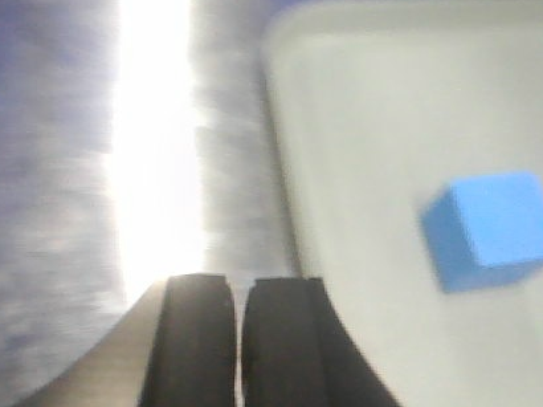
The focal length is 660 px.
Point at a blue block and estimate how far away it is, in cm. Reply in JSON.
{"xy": [490, 228], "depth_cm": 23.5}
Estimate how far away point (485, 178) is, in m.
0.247
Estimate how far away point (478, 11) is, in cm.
32.1
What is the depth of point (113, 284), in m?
0.250
